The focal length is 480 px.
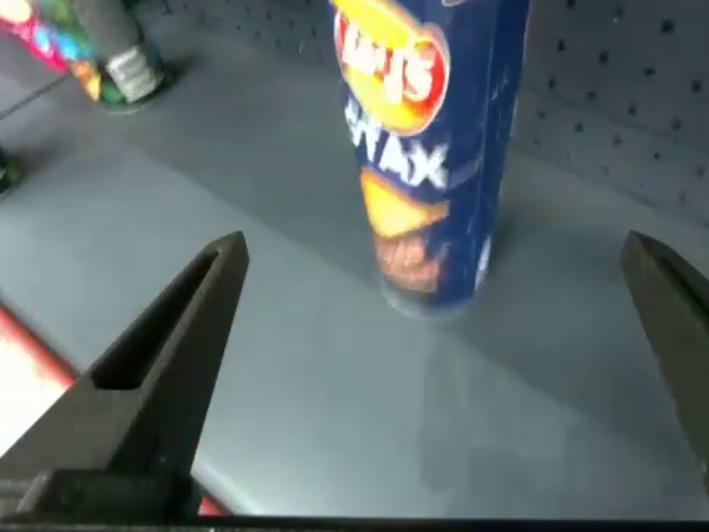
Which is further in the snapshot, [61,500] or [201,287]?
[201,287]

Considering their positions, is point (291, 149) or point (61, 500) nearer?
point (61, 500)

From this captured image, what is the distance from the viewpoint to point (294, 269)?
31.2 centimetres

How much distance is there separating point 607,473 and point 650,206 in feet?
0.566

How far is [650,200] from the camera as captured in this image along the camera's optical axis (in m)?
0.298

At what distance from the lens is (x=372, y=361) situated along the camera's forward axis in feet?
0.888

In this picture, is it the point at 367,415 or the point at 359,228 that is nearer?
the point at 367,415

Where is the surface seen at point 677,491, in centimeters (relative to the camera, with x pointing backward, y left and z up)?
(-21.6, -15.1, -10.5)

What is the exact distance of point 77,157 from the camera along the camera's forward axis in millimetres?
395

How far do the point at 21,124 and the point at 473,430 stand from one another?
426 mm

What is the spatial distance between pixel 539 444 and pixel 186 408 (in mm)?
198

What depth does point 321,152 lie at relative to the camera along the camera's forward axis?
0.370 meters

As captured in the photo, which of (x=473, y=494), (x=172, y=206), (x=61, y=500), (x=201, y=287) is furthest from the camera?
(x=172, y=206)

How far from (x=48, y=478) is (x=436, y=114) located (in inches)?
5.41

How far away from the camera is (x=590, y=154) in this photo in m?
0.306

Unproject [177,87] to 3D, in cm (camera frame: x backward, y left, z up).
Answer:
(-43.3, 14.9, 15.3)

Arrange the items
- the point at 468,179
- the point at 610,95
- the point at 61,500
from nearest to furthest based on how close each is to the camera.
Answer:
the point at 61,500
the point at 468,179
the point at 610,95

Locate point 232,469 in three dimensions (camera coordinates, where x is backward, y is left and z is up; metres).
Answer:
(-0.247, 0.059, -0.100)

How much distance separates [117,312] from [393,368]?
6.69 inches

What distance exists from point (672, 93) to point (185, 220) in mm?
308

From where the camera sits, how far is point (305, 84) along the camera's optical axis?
0.419 m

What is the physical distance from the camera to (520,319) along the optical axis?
274mm

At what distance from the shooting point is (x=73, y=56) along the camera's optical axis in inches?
14.95
